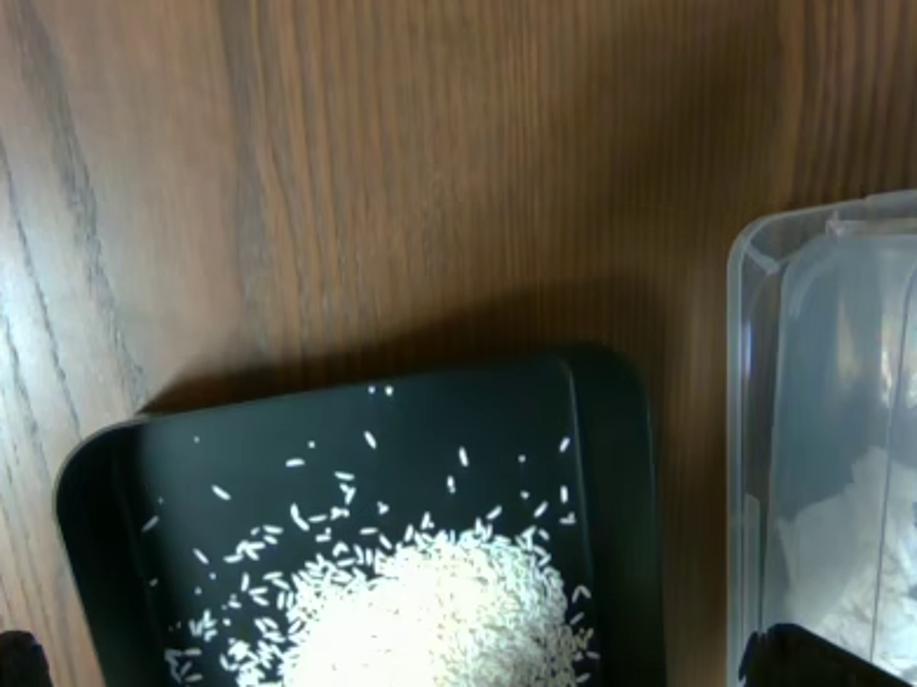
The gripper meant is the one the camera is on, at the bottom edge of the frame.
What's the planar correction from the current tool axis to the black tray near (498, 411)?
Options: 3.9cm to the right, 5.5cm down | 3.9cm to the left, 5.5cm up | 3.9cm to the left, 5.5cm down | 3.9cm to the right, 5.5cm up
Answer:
3.9cm to the right, 5.5cm down
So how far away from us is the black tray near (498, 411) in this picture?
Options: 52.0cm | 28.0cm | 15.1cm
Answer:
28.0cm
